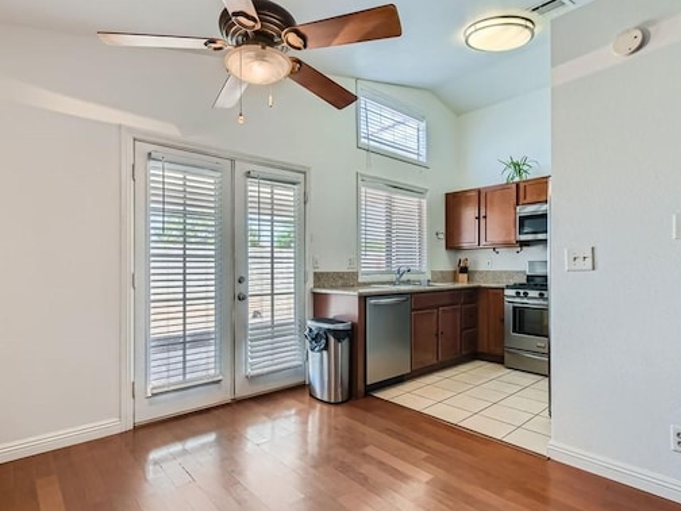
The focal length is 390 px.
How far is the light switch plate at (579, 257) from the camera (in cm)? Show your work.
Opposite edges: (565, 259), (594, 259)
True size ≈ 17.0 cm
Apparent size = 594 − 565 = 29 px
Distance from the camera = focal length × true size ÷ apparent size = 390 × 17.0 ÷ 29 = 228.6 cm
